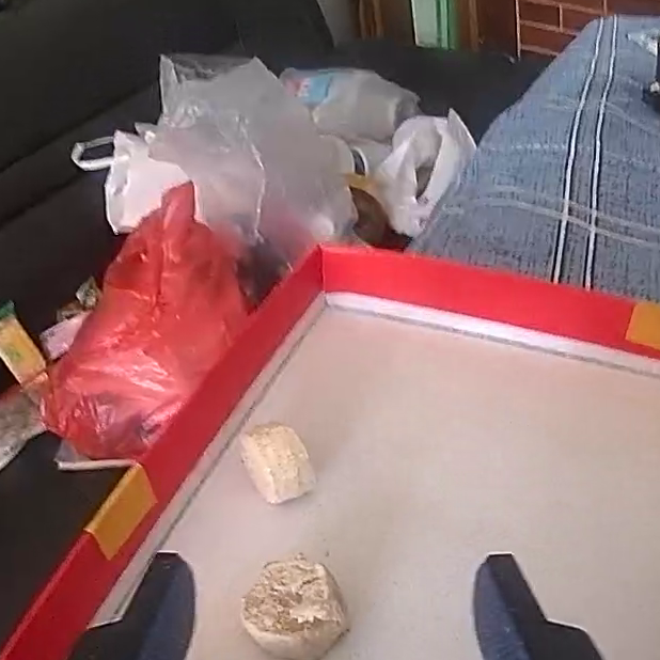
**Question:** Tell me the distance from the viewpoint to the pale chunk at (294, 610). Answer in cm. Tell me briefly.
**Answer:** That's 15.3 cm.

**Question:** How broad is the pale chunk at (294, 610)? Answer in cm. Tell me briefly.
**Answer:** Close to 2.6 cm.

